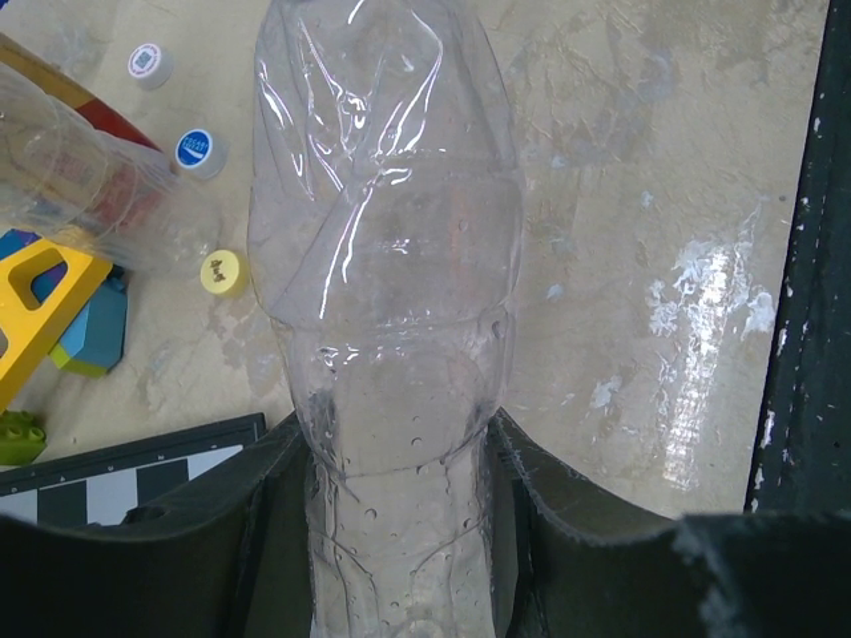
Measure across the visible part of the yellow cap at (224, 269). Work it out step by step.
Actual size ≈ 3.0 cm
Endpoints: (224, 250), (224, 297)
Apparent size = 297 - 250 = 47 px
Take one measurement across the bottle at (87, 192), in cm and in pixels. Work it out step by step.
Actual size ≈ 6.2 cm
Endpoints: (59, 242), (118, 138)
Apparent size = √((118 - 59)² + (242 - 138)²) = 120 px
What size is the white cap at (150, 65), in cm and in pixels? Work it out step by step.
Actual size ≈ 3.4 cm
Endpoints: (134, 49), (165, 80)
Apparent size = √((165 - 134)² + (80 - 49)²) = 44 px
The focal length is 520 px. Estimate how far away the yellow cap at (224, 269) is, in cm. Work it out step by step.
Depth = focal length · actual size / apparent size = 520 · 3.0 / 47 = 33.2 cm
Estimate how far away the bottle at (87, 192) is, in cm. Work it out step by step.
Depth = focal length · actual size / apparent size = 520 · 6.2 / 120 = 26.9 cm
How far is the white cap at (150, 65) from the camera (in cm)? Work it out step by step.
Depth = focal length · actual size / apparent size = 520 · 3.4 / 44 = 40.2 cm
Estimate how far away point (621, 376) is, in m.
0.265
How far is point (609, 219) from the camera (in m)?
0.282
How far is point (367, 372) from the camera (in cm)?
8.5
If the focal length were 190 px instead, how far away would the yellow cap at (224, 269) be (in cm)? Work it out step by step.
Depth = focal length · actual size / apparent size = 190 · 3.0 / 47 = 12.1 cm
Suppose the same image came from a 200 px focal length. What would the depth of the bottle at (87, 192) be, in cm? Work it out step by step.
Depth = focal length · actual size / apparent size = 200 · 6.2 / 120 = 10.3 cm
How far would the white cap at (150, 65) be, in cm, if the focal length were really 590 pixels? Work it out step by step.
Depth = focal length · actual size / apparent size = 590 · 3.4 / 44 = 45.6 cm
